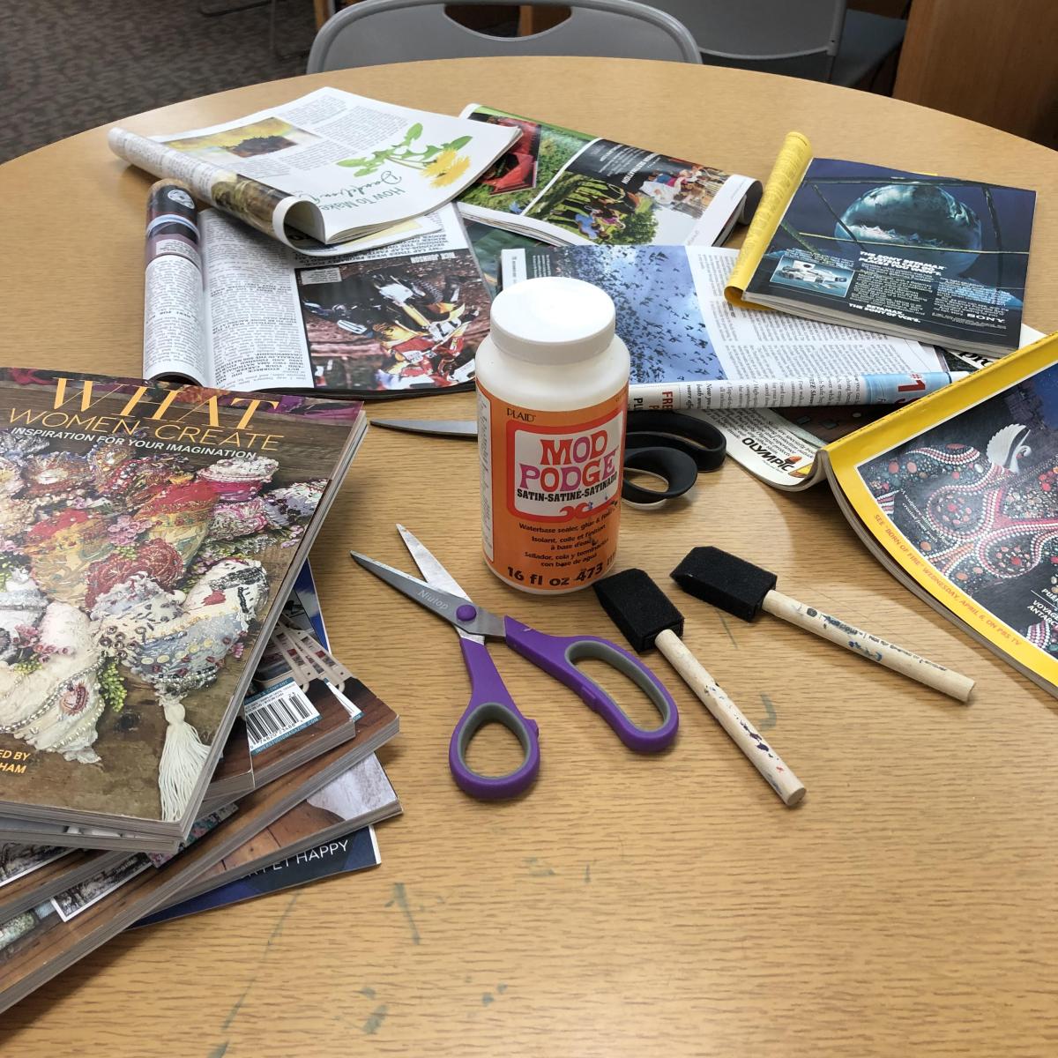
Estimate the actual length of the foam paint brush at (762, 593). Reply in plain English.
Estimated 15.0 cm.
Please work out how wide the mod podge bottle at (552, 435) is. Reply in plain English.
Looks like 6.3 cm.
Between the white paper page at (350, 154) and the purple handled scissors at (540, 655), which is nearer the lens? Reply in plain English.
I'd say the purple handled scissors.
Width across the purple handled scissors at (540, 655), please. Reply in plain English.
It measures about 7.6 cm.
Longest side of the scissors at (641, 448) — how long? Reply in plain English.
Looks like 18.8 cm.
